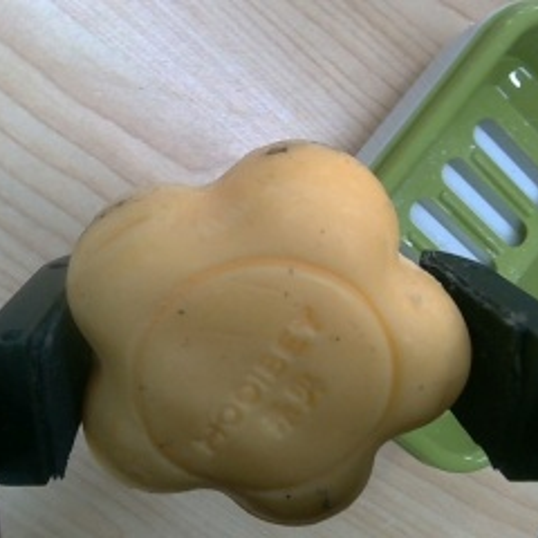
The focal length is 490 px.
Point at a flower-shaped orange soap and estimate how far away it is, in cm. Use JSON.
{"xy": [276, 337], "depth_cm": 6.0}
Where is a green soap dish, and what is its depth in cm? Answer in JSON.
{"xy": [532, 153], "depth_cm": 17.1}
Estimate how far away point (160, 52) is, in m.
0.155
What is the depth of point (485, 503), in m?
0.179
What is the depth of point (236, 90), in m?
0.160
